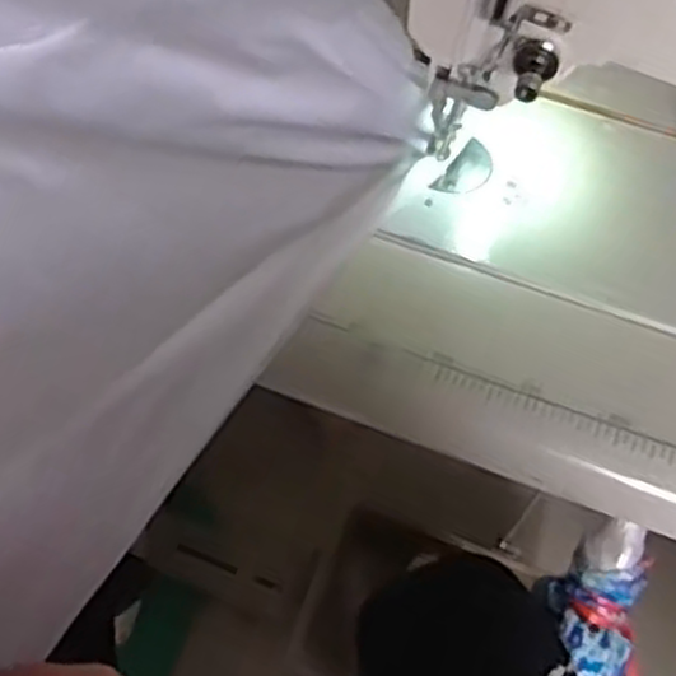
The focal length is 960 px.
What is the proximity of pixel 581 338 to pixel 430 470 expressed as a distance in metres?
0.669

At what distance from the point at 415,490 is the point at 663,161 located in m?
0.637

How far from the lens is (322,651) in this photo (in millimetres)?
1134

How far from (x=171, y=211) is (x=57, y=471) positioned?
19.0 centimetres

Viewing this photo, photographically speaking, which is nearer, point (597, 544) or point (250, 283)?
point (250, 283)

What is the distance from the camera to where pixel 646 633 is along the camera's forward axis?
1363 millimetres

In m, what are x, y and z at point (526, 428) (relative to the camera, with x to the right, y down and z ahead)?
(0.106, 0.051, 0.562)

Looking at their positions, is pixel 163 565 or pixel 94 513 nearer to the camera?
pixel 94 513

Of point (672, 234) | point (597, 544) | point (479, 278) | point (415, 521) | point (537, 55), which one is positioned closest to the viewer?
point (537, 55)

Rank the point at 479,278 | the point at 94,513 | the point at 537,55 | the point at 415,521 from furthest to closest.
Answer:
the point at 415,521, the point at 479,278, the point at 537,55, the point at 94,513

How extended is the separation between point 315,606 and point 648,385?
0.700 metres

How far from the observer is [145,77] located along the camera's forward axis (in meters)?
0.649

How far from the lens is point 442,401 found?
0.557 m

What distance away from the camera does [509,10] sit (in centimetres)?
51.7

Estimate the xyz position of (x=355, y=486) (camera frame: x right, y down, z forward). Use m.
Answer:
(0.021, 0.188, 1.230)

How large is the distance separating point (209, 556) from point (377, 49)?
0.761 m

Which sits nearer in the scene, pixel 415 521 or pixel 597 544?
pixel 597 544

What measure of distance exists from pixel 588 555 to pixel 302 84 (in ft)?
1.315

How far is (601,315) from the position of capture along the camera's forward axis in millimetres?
572

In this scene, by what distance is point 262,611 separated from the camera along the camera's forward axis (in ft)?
4.019

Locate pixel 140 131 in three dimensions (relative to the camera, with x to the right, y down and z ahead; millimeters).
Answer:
(-132, -138, 634)

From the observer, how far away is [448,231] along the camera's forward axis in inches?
24.88

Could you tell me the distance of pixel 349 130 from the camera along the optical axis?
0.663m
